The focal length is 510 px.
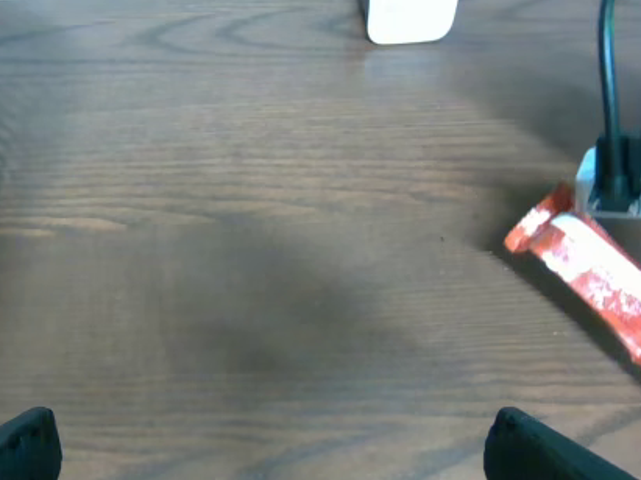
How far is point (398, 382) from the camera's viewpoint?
354 mm

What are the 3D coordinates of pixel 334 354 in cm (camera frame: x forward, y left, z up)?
(36.2, -0.9, -8.2)

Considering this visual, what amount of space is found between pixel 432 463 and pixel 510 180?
0.824 feet

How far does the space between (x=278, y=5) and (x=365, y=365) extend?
42.1cm

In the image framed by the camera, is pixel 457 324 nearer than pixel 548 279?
Yes

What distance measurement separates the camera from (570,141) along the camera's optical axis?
48.5 cm

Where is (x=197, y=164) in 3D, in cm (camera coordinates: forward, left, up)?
(44.6, 11.1, 6.7)

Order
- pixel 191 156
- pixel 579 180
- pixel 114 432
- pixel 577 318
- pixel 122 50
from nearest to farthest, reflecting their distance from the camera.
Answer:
pixel 579 180 → pixel 114 432 → pixel 577 318 → pixel 191 156 → pixel 122 50

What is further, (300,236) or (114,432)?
(300,236)

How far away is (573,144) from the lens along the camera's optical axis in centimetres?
48.3

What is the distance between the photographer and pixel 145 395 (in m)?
0.336

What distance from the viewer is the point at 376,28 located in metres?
0.529

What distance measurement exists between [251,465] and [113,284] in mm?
172

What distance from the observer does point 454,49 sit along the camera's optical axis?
0.547 meters

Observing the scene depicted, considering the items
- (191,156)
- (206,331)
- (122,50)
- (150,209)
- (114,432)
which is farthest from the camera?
(122,50)

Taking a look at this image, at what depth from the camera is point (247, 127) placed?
0.474 metres

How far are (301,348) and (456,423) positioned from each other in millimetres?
114

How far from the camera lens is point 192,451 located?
1.048 feet

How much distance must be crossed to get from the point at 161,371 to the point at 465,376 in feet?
0.698

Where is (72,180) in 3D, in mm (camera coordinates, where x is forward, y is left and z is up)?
(430, 220, 53)

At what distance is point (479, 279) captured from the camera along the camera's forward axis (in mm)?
402

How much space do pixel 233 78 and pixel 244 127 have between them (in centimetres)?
6.8
